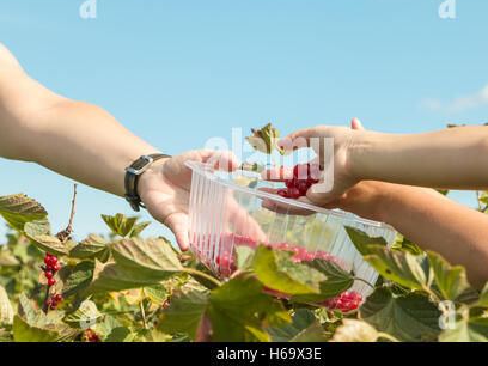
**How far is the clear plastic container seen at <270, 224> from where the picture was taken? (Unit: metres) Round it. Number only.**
0.69

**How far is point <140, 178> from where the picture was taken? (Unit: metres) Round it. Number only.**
0.99

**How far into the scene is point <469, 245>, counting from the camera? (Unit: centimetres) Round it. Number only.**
71

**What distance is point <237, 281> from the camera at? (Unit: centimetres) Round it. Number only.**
51

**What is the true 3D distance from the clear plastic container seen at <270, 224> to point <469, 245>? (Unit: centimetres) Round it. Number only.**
18

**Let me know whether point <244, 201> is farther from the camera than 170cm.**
no

